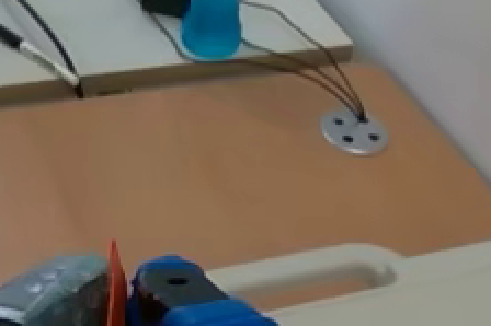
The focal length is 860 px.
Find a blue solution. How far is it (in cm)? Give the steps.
Pixel: (211, 31)
Endpoints: (185, 17), (240, 17)
Span in the image = 240 - 185 = 55 px
True span ≈ 6.0 cm
Depth = focal length × true span / span in the image = 860 × 6.0 / 55 = 93.8 cm
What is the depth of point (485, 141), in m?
0.889
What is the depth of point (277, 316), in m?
0.429
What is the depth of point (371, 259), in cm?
47.7
